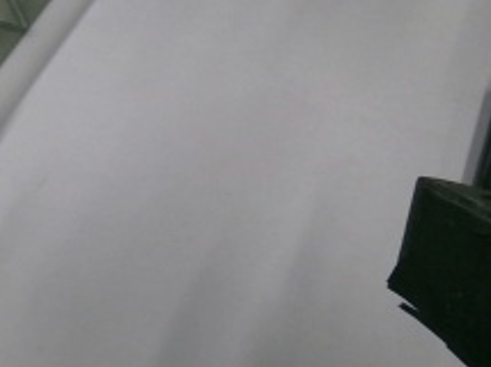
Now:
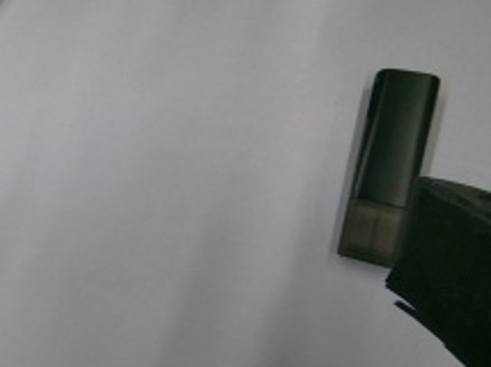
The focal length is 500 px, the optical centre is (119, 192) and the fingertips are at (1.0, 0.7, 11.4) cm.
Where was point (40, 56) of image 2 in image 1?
[147, 30]
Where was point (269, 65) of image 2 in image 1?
[389, 59]
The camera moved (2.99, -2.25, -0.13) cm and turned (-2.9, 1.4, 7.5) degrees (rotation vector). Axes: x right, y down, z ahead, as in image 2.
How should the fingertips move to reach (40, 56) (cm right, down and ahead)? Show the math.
In image 1: (147, 30)
Lens distortion: small
Corrected for the turn = (147, 30) rotated by (2.9, -1.4, -7.5) degrees = (112, 0)
Shift in x = 112 - 40 = 72 px
Pixels from centre = 112 - 119 = -7 px
Depth = (focal length * move right - pixels from centre * move ahead) / shift = (500 * 2.99 - (-7) * (-0.13)) / 72 = (1495 - 0.91) / 72 = 1494.09 / 72 = 20.8 cm
Right of the camera = (x - centre x) * depth / focal length = (40 - 119) * 20.8 / 500 = -3.3 cm
Down from the camera = (y - centre y) * depth / focal length = (56 - 192) * 20.8 / 500 = -5.7 cm
Offset = (right, down, depth) - fingertips = (-3.3, -5.7, 20.8) - (1.0, 0.7, 11.4) = (-4.3, -6.4, 9.4) cm
If I closed now, would that point be between the fingertips? no
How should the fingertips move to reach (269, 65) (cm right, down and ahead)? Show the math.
In image 1: (389, 59)
Lens distortion: small
Corrected for the turn = (389, 59) rotated by (2.9, -1.4, -7.5) degrees = (356, 0)
Shift in x = 356 - 269 = 87 px
Pixels from centre = 356 - 119 = 237 px
Depth = (focal length * move right - pixels from centre * move ahead) / shift = (500 * 2.99 - 237 * (-0.13)) / 87 = (1495 - (-30.81)) / 87 = 1525.81 / 87 = 17.5 cm
Right of the camera = (x - centre x) * depth / focal length = (269 - 119) * 17.5 / 500 = 5.2 cm
Down from the camera = (y - centre y) * depth / focal length = (65 - 192) * 17.5 / 500 = -4.4 cm
Offset = (right, down, depth) - fingertips = (5.2, -4.4, 17.5) - (1.0, 0.7, 11.4) = (4.2, -5.1, 6.1) cm
If I closed now, would that point be between the fingertips? no
